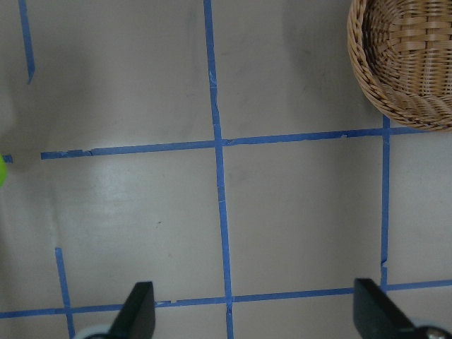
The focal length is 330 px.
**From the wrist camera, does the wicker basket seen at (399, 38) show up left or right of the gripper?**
right

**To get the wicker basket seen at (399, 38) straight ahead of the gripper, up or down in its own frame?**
up

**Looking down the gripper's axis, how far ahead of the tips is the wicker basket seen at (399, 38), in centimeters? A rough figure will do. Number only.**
29

